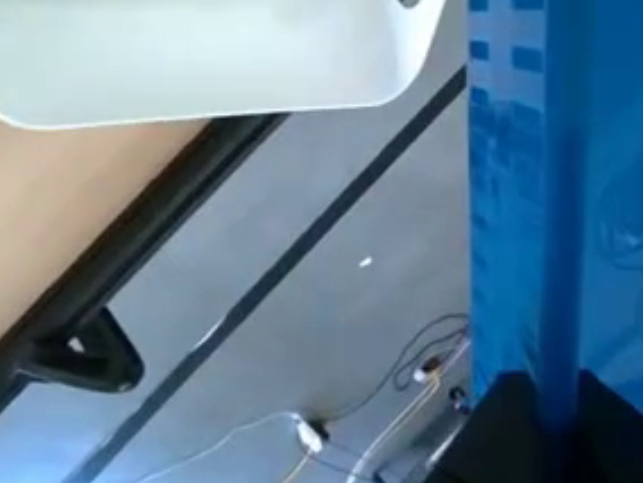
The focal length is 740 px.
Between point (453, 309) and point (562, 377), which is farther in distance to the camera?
point (453, 309)

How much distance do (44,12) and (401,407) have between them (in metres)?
1.86

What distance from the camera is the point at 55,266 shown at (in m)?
0.42

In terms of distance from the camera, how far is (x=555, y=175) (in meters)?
0.08

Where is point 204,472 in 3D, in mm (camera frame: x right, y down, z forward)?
(-263, 538, 1727)

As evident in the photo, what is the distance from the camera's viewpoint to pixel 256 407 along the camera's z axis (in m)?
1.71

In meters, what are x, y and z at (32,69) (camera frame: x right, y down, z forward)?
(-0.112, -0.067, 0.318)

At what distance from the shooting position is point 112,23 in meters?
0.35

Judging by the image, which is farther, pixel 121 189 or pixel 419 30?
pixel 121 189

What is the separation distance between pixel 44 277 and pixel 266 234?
3.369 ft

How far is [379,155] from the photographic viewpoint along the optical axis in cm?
149.5

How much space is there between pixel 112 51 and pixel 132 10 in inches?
0.81

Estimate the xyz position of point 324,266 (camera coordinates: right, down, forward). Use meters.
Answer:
(0.014, 0.054, 1.563)

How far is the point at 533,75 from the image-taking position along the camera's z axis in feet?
0.27

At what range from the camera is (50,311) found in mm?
433

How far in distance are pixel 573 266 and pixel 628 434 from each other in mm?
20

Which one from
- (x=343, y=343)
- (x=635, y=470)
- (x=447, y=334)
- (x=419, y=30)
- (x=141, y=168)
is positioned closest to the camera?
(x=635, y=470)

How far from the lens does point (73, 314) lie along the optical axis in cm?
43.5

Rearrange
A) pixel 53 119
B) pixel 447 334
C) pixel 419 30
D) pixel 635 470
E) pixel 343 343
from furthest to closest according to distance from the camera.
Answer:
pixel 447 334 > pixel 343 343 > pixel 419 30 > pixel 53 119 > pixel 635 470

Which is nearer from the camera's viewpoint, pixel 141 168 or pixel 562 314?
pixel 562 314

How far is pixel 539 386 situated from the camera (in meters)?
0.09

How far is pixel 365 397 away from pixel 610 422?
189.2 cm
